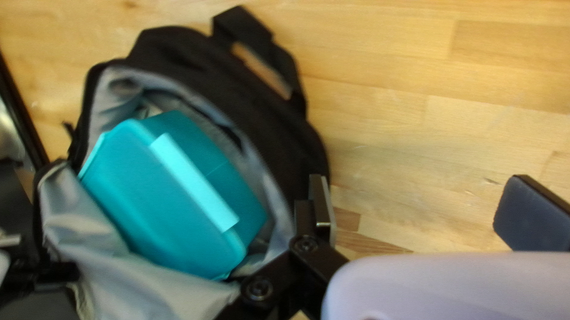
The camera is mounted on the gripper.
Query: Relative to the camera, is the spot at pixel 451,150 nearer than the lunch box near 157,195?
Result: yep
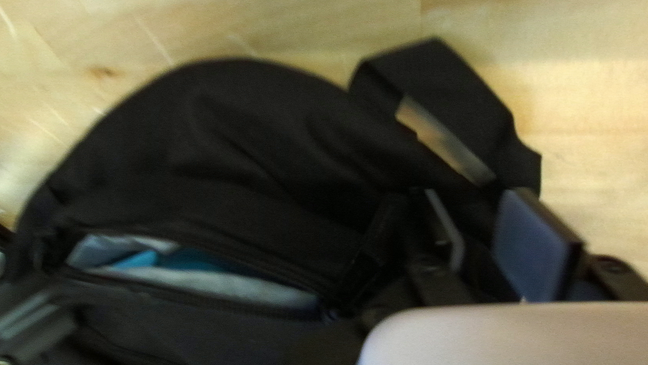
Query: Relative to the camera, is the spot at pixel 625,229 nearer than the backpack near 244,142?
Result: nope
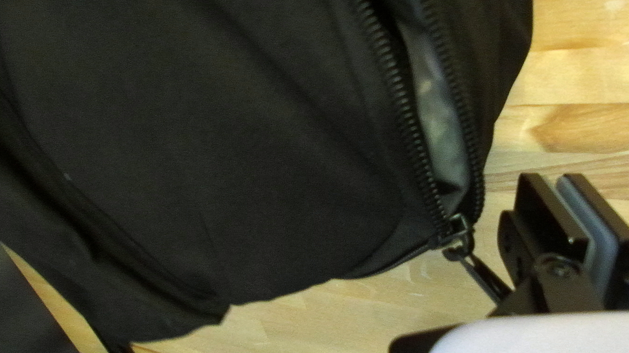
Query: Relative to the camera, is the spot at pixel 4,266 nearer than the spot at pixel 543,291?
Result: nope
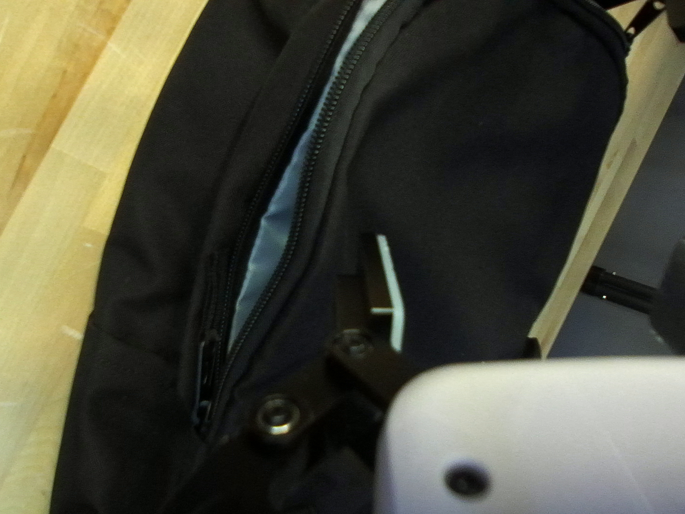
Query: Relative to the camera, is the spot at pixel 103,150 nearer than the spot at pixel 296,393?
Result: nope
